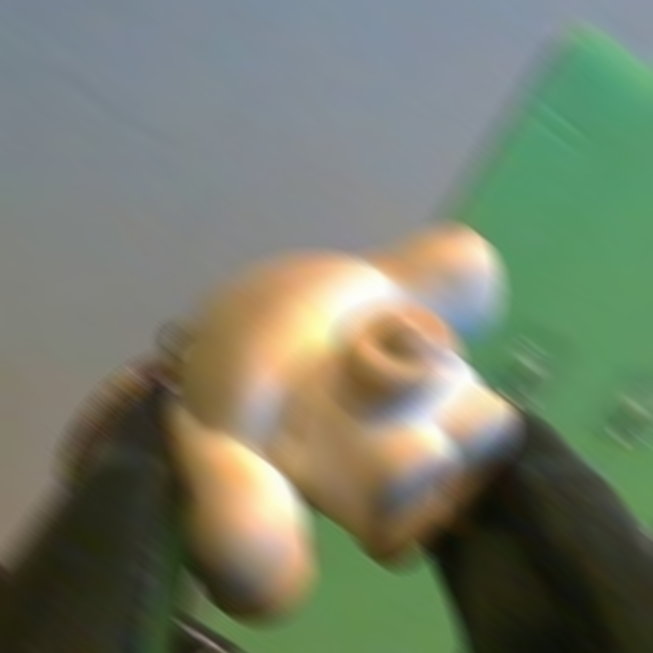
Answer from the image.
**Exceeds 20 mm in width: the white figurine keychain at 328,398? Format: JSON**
{"value": true}

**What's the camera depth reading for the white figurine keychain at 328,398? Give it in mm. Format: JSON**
{"value_mm": 82}

